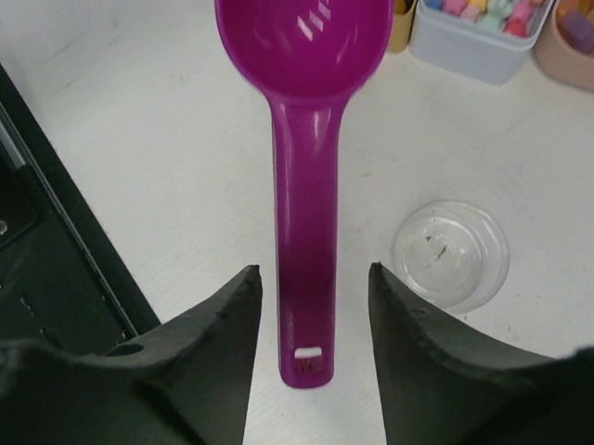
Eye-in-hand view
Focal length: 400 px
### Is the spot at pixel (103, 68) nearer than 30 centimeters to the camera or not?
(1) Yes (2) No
2

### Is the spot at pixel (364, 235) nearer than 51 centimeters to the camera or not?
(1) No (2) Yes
2

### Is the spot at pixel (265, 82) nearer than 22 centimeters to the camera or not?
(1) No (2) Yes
2

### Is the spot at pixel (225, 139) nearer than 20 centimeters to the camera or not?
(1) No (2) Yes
1

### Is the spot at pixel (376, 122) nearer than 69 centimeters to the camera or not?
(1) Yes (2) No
1

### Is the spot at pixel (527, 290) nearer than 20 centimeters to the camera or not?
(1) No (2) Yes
1

